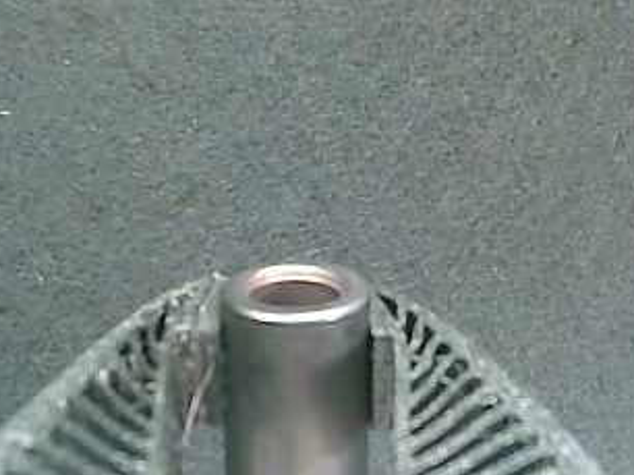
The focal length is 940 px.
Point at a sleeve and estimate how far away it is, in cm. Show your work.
Pixel: (295, 453)
Edges: (222, 422), (371, 422)
Size in pixels = 371 − 222 = 149 px
True size ≈ 2.0 cm
Depth = focal length × true size / size in pixels = 940 × 2.0 / 149 = 12.6 cm
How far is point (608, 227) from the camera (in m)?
0.219
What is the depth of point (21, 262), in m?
0.169
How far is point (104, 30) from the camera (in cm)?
18.3
